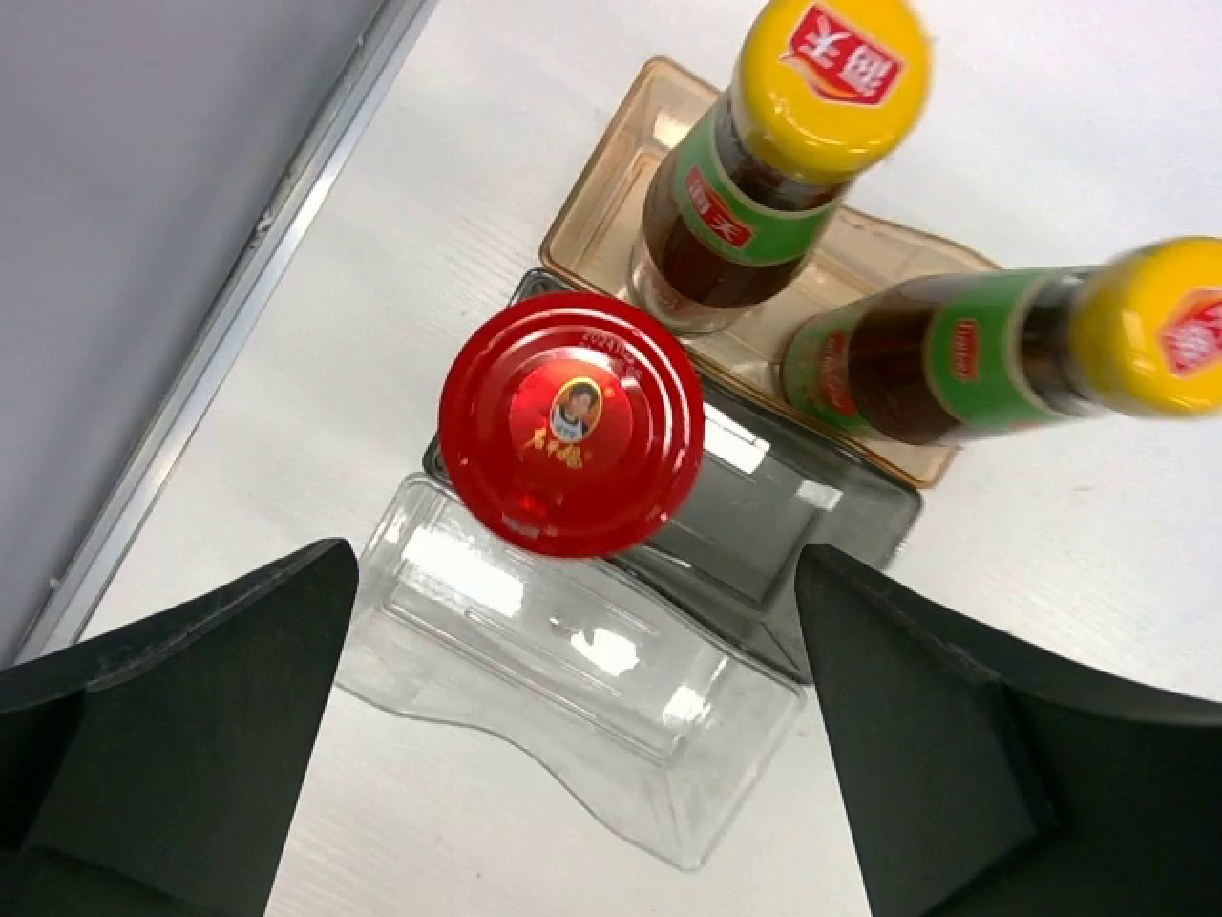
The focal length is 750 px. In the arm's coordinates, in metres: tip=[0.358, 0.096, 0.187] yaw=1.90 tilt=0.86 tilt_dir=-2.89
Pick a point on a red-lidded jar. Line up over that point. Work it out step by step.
Red-lidded jar: at (569, 425)
Going straight down, the gripper lands at: (570, 536)
Error right in the image ≈ 0.001 m
Error up in the image ≈ 0.027 m
Image right, in the arm's axes = (cos(yaw), sin(yaw)) = (cos(1.90), sin(1.90)) = (-0.323, 0.946)
Image up, in the arm's axes = (-sin(yaw), cos(yaw)) = (-0.946, -0.323)
Move = error right × image right + error up × image up = 0.001 × (-0.323, 0.946) + 0.027 × (-0.946, -0.323) = (-0.026, -0.008) m
New position = tip + move = (0.358, 0.096) + (-0.026, -0.008) = (0.332, 0.088) m
Distance to move = √((-0.026)² + (-0.008)²) = 0.027 m
Lined up already (within 0.02 m)? 0.027 ≥ 0.02, so no
